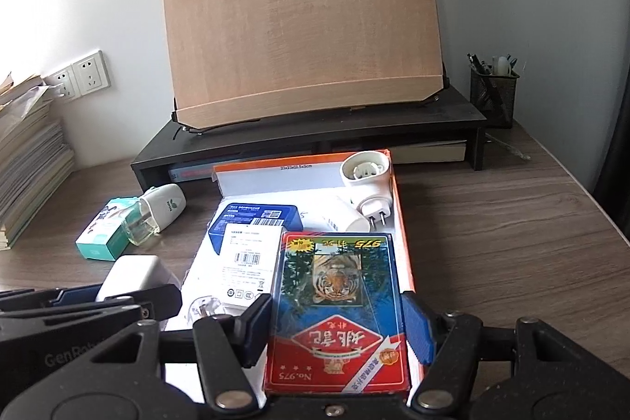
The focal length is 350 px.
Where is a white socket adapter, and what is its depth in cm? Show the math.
Position in the image: (364, 171)
Edges: (348, 189), (390, 188)
Span in pixels = sqrt((390 - 348)^2 + (189 - 188)^2) = 42 px
Actual span: about 4.6 cm
Depth = focal length * actual span / span in pixels = 350 * 4.6 / 42 = 38.3 cm
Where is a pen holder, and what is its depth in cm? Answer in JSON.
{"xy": [500, 117], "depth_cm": 54.2}
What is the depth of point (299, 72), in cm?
44.8
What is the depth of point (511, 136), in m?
0.523
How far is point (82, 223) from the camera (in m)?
0.474
